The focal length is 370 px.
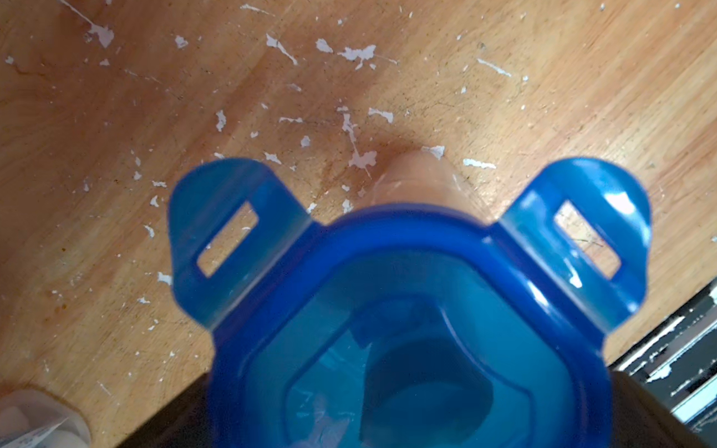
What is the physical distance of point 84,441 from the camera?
297 mm

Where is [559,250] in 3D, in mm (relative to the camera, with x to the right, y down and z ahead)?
(41, 5, 71)

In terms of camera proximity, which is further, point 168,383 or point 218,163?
point 168,383

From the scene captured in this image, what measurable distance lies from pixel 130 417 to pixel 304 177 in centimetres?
20.1

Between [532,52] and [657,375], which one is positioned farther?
[657,375]

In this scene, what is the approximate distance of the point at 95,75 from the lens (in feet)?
0.756

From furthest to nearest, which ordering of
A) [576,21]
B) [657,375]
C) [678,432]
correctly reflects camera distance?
[657,375] > [576,21] > [678,432]

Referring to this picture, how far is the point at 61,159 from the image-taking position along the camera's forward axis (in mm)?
249

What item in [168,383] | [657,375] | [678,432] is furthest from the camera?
[168,383]

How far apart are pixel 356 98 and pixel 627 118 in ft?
0.501

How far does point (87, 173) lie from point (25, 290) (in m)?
0.089

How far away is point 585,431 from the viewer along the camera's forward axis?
77 millimetres

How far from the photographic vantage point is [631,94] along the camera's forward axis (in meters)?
0.180

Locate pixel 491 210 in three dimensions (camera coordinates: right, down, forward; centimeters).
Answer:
(7.9, -0.8, 21.1)

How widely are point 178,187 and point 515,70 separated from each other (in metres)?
0.176

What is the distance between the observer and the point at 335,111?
0.212m

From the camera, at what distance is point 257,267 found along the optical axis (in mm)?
81

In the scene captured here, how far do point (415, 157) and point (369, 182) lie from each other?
0.101ft

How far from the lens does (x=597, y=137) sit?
190 mm

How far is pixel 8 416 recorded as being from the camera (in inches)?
11.88

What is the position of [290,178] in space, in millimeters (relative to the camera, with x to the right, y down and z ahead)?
(-38, -26, 228)

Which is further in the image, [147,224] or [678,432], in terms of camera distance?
[147,224]

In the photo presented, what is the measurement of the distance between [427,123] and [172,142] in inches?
5.89
